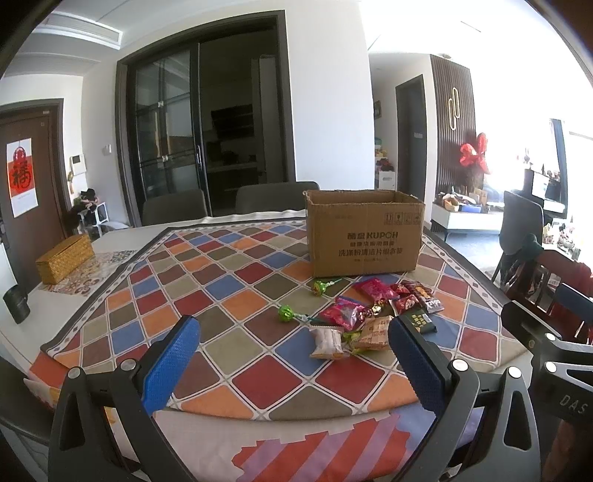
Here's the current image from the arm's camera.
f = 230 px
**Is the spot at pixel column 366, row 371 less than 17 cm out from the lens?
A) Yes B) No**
B) No

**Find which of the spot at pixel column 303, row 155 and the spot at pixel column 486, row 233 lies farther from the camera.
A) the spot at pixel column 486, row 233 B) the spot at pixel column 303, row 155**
A) the spot at pixel column 486, row 233

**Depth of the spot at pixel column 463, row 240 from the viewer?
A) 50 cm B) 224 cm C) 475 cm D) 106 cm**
B) 224 cm

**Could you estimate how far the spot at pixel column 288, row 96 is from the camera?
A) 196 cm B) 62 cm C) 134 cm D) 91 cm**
C) 134 cm

